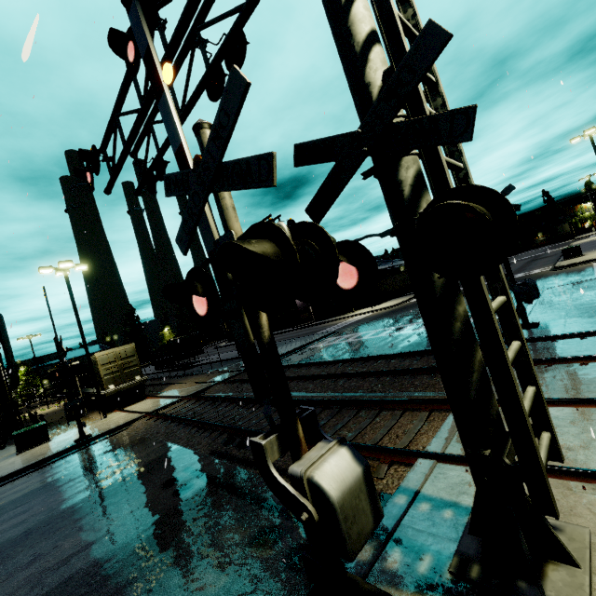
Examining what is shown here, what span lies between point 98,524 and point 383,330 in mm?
18675

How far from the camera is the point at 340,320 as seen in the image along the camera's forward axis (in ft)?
133

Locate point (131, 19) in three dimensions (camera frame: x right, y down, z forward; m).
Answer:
(-2.03, -3.40, 3.63)

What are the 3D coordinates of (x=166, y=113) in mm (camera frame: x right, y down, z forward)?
(-1541, -2161, 3484)

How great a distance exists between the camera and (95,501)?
7875 mm

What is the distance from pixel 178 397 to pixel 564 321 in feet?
61.2

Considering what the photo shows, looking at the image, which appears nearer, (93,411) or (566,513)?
(566,513)

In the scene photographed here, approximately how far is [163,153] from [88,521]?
8.93 m

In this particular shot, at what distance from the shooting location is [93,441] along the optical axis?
1416 cm

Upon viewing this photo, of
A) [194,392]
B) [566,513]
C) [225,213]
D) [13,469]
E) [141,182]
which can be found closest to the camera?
[225,213]

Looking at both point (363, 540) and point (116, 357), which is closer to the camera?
point (363, 540)

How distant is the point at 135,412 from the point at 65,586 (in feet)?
43.5

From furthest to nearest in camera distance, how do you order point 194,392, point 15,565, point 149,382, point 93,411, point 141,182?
point 149,382, point 93,411, point 194,392, point 141,182, point 15,565

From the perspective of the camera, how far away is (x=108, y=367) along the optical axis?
2086cm

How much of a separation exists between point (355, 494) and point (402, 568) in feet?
5.42

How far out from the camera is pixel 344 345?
20.1 metres

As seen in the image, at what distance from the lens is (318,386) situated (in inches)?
473

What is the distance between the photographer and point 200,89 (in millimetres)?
5852

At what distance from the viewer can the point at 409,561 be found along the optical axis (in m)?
3.34

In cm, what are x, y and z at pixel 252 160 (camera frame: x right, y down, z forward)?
(-38, -114, 247)

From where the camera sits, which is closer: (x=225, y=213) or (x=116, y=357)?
(x=225, y=213)

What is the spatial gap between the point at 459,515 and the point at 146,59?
6.77 metres

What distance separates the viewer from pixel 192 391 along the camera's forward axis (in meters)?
18.6
